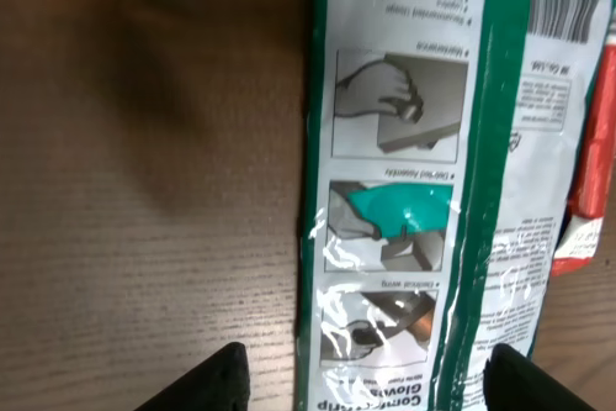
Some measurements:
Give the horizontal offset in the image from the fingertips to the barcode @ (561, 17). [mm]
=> It's 83 millimeters right.
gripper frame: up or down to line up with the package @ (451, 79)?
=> You'd move up.
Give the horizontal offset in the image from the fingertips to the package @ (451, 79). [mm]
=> It's 34 millimeters right.
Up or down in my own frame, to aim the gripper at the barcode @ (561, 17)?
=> You'd move up.
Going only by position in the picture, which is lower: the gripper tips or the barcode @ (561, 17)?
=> The gripper tips are lower in the picture.
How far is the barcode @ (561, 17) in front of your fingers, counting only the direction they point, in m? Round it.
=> The barcode @ (561, 17): 0.12 meters.
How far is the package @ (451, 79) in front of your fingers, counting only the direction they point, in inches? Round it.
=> 4 inches more.
